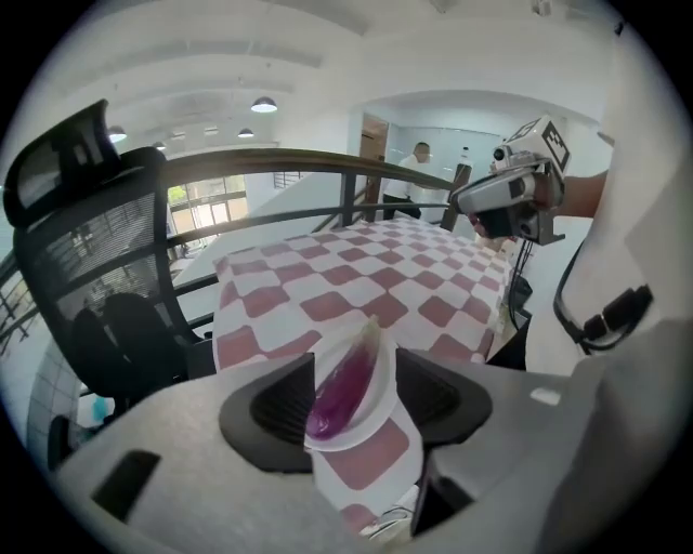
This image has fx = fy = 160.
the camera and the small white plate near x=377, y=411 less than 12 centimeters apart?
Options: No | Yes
No
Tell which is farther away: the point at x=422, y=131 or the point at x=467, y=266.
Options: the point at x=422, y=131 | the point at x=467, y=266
the point at x=422, y=131
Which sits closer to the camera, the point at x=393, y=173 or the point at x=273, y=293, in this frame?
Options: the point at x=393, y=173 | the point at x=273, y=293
the point at x=273, y=293
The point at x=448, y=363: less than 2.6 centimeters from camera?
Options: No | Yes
No
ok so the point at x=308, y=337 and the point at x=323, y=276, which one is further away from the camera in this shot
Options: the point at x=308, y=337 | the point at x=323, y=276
the point at x=323, y=276
